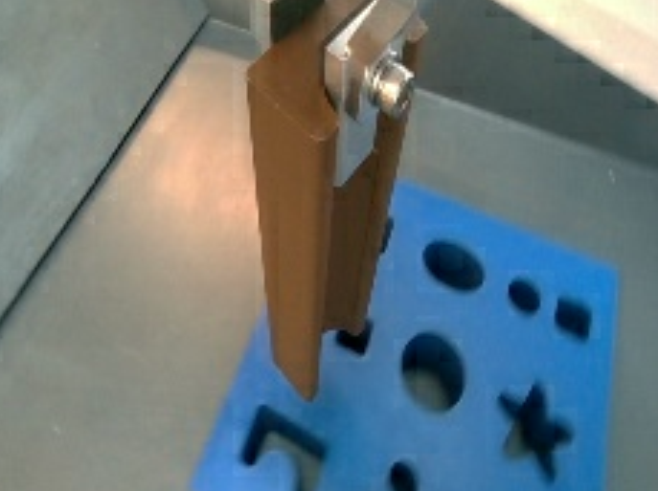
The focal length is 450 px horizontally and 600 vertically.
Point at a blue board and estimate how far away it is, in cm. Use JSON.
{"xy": [469, 426], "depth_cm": 28.4}
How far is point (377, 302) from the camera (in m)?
0.326
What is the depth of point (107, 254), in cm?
42.1
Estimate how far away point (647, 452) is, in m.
0.316
